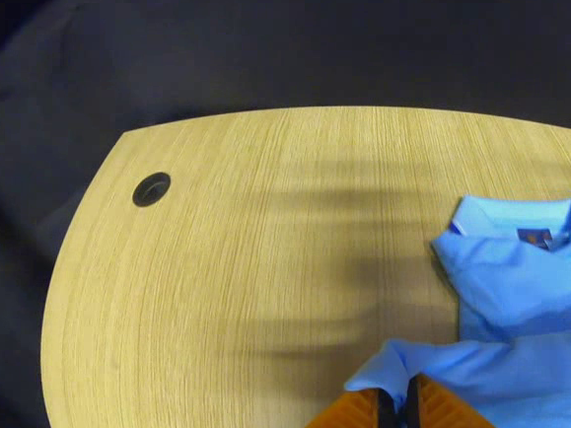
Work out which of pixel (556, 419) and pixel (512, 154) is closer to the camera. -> pixel (556, 419)
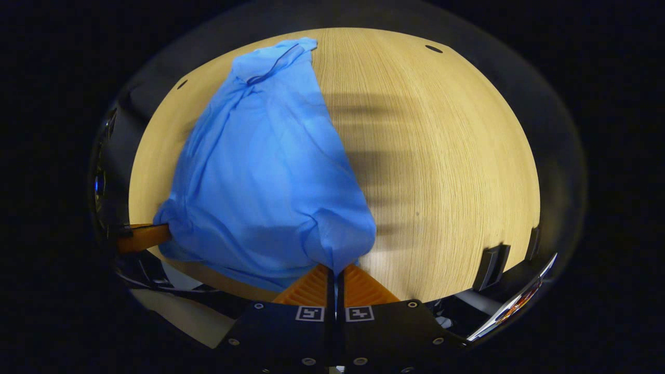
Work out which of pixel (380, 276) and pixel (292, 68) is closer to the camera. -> pixel (380, 276)
